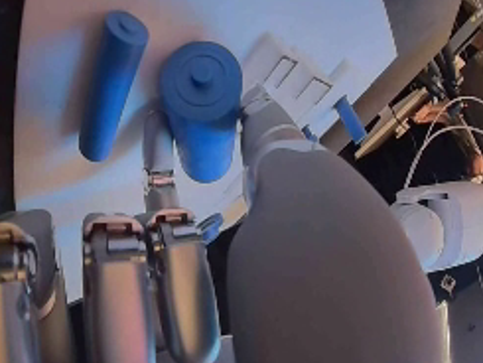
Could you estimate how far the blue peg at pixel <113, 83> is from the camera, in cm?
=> 7.8 centimeters
